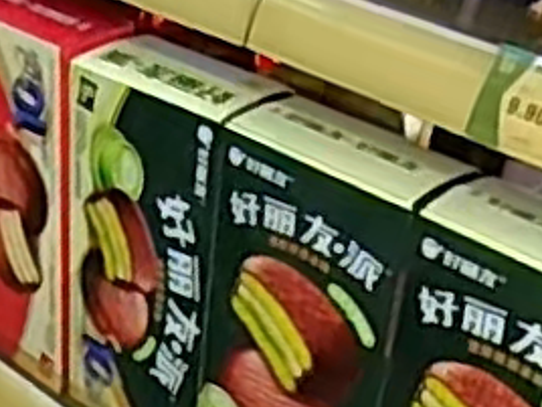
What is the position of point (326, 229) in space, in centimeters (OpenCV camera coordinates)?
(2.6, 1.2, 52.9)

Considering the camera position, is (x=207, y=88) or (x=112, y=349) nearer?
(x=207, y=88)

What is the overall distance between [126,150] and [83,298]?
115 mm

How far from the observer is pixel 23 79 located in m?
0.64

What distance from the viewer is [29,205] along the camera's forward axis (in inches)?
26.56

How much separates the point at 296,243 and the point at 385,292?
0.05 metres

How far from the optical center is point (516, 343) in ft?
1.56

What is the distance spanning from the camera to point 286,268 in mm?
554

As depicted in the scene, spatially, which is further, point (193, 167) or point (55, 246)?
point (55, 246)

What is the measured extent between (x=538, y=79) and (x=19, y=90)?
31.0cm

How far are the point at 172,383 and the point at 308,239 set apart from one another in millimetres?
167

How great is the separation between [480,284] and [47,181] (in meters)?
0.29

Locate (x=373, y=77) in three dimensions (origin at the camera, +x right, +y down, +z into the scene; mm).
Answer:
(49, -60, 549)

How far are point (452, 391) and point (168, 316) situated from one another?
191 millimetres

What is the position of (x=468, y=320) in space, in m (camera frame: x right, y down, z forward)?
(0.083, 0.050, 0.488)

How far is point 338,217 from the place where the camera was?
1.720ft

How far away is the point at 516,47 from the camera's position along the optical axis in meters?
0.48

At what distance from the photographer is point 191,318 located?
2.057 ft

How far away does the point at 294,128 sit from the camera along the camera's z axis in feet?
1.81

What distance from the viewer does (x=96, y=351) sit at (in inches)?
27.26
